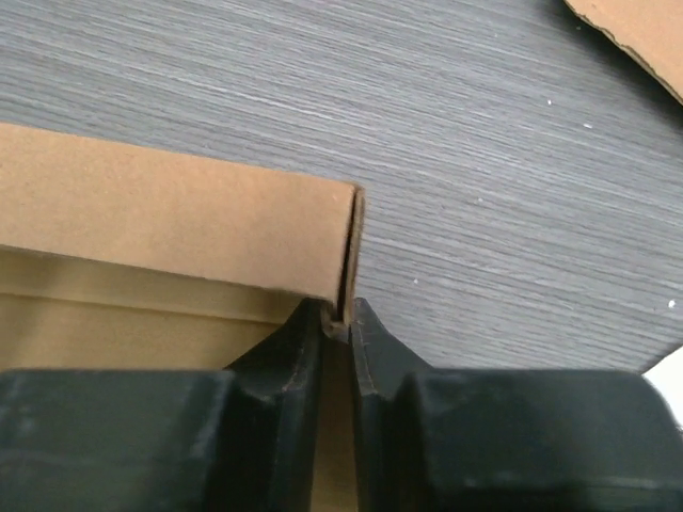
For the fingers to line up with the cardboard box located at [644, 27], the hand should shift sixteen centimetres to the right.
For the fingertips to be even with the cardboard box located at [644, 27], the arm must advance fifteen centimetres.
